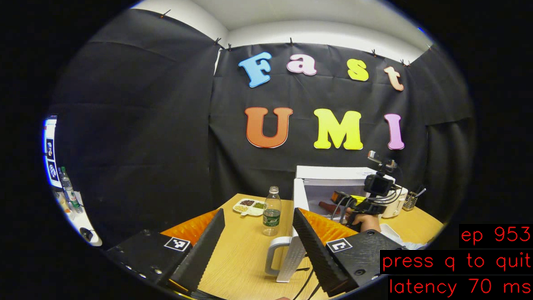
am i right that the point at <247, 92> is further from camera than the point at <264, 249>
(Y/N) Y
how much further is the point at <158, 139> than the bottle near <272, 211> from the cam 0.157 metres
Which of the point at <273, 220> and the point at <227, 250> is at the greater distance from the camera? the point at <273, 220>
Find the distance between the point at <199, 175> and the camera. 0.818 metres
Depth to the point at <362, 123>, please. 0.798 metres
